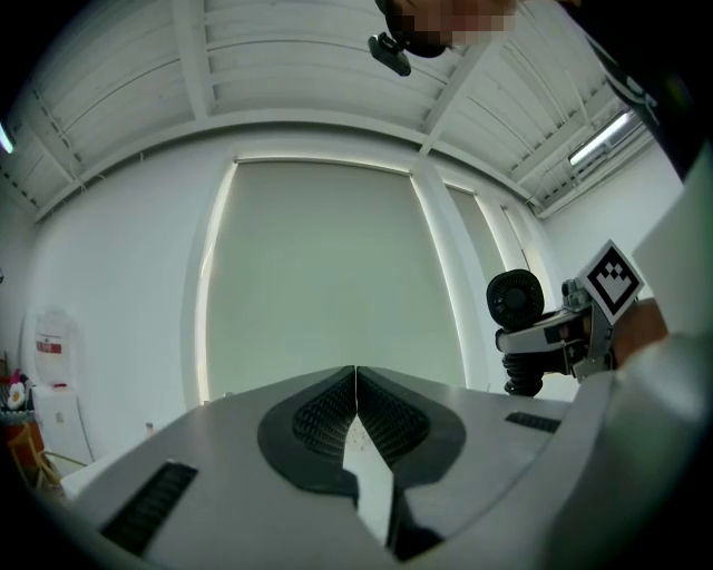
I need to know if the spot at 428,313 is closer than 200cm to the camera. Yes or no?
Yes

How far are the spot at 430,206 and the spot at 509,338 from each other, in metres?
1.493m

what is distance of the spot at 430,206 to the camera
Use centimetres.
135.1cm

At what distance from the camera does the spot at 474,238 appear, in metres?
1.544m

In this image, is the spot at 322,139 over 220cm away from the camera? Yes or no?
No

